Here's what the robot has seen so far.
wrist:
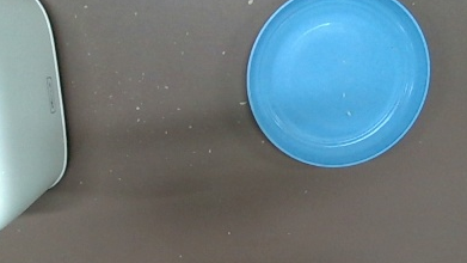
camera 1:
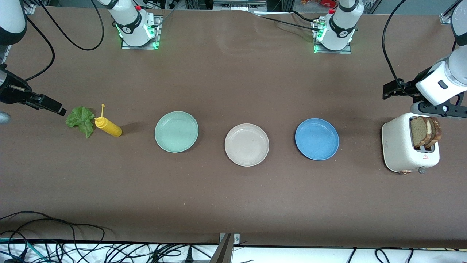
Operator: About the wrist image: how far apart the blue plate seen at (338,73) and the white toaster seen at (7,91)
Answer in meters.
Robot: 0.336
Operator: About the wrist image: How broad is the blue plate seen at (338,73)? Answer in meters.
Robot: 0.200
